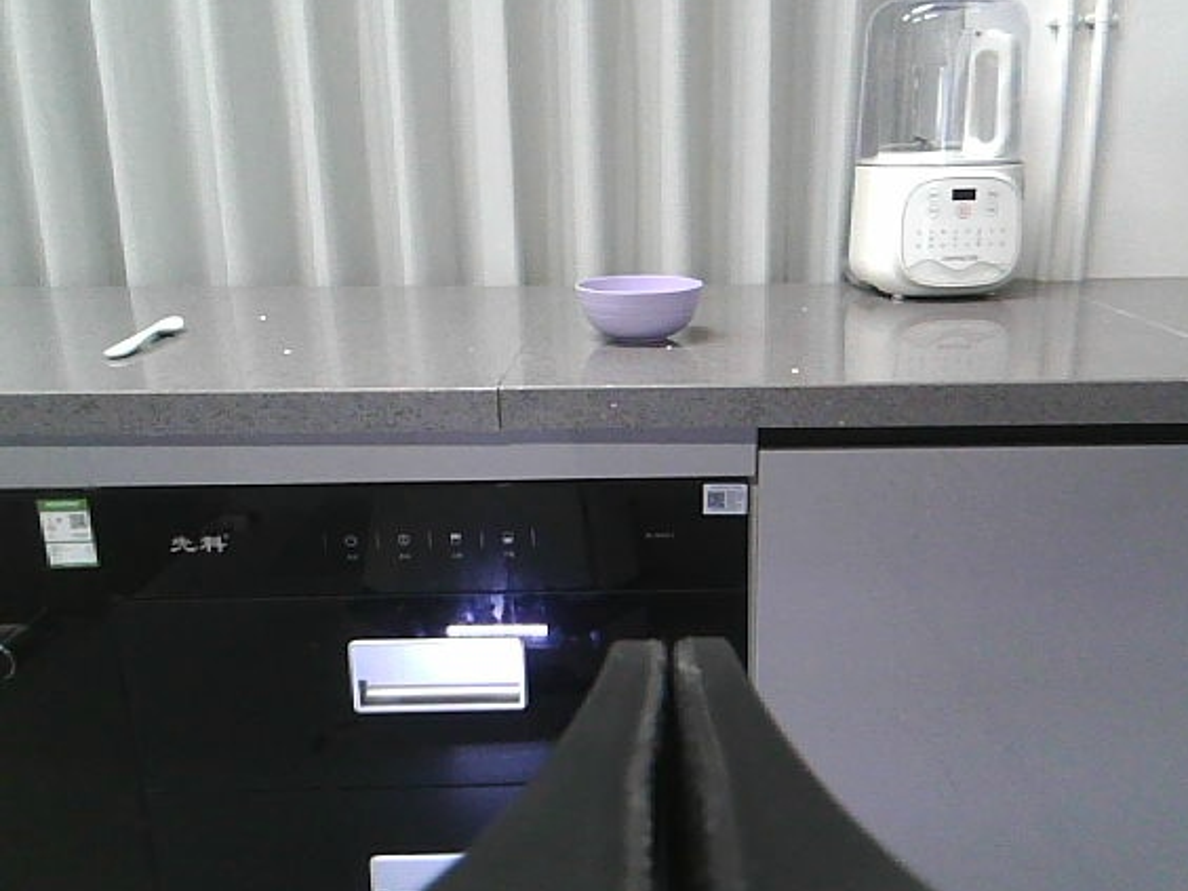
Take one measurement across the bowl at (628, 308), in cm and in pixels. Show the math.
Actual size ≈ 11.6 cm
Edges: (582, 308), (694, 308)
Apparent size = 694 − 582 = 112 px
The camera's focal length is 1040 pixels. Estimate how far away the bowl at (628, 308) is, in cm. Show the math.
Distance from the camera = focal length × actual size ÷ apparent size = 1040 × 11.6 ÷ 112 = 107.7 cm
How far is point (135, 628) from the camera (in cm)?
96.5
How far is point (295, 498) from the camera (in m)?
0.93
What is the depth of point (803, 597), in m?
0.97
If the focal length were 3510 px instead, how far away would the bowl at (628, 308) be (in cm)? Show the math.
Distance from the camera = focal length × actual size ÷ apparent size = 3510 × 11.6 ÷ 112 = 363.5 cm
